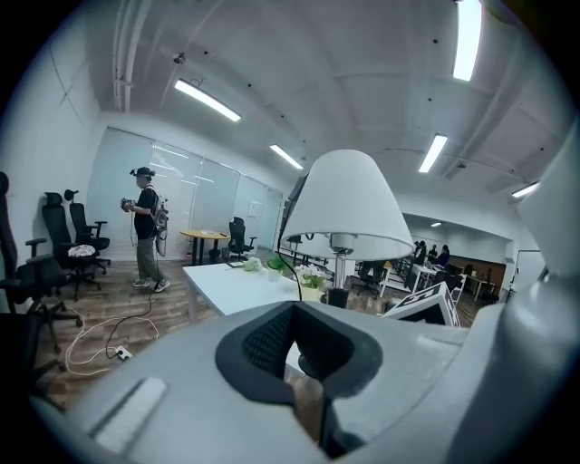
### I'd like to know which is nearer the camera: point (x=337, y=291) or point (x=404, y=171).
point (x=337, y=291)

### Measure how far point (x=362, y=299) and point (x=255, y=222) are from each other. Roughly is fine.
12 ft

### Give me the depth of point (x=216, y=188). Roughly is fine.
10 ft

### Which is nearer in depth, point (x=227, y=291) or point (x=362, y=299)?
point (x=227, y=291)

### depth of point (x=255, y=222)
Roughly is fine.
14 ft

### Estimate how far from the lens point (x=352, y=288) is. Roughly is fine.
9 ft

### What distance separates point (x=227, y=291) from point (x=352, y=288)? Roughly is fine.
10 ft

